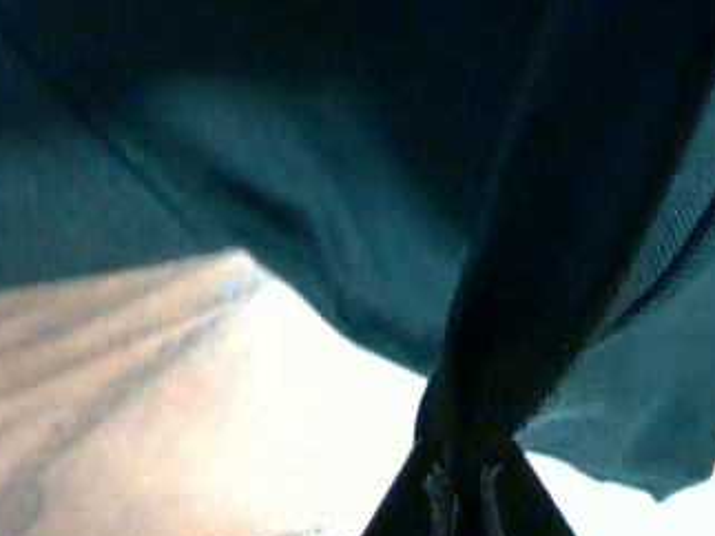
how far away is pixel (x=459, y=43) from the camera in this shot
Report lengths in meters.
That's 0.162 m.
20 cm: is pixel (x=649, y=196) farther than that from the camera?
no
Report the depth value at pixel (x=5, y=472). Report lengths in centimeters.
Maybe 21.0 cm.
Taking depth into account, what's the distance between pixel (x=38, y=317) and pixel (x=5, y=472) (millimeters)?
Somewhere around 47 mm.
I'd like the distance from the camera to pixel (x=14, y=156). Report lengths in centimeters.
Approximately 16.9 cm.
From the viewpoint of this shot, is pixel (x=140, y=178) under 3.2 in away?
no
